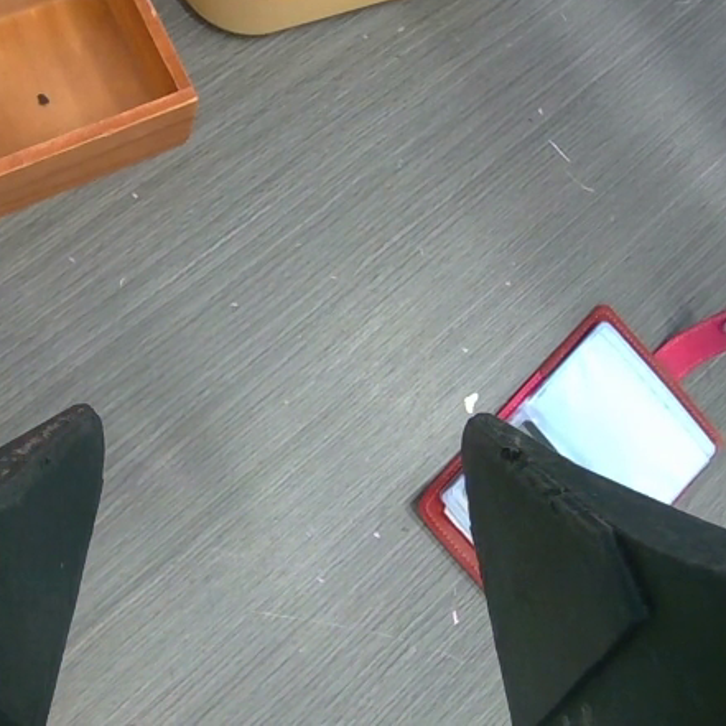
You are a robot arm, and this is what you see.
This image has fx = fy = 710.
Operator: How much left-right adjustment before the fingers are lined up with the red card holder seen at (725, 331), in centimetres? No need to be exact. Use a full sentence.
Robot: To be in line with the red card holder seen at (725, 331), the fingertips should slide 24 cm right.
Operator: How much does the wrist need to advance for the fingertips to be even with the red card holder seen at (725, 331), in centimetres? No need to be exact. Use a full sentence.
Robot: To be level with the red card holder seen at (725, 331), the gripper must still advance 16 cm.
